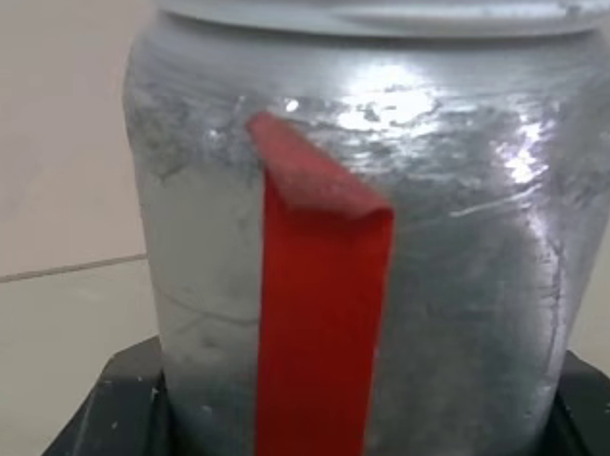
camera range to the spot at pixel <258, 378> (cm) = 6.1
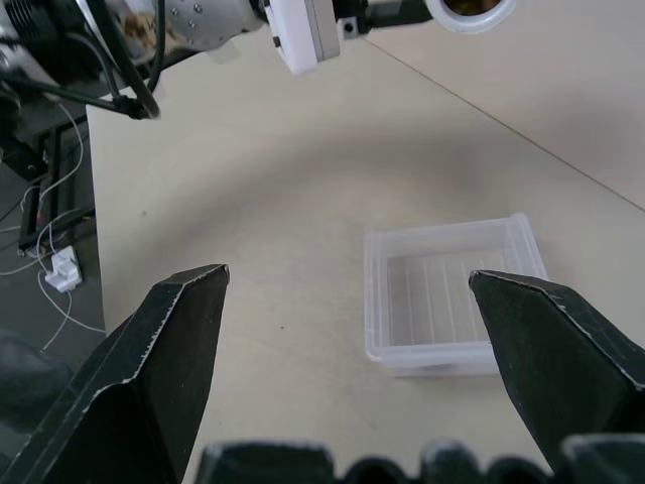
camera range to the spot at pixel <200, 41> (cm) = 24.1
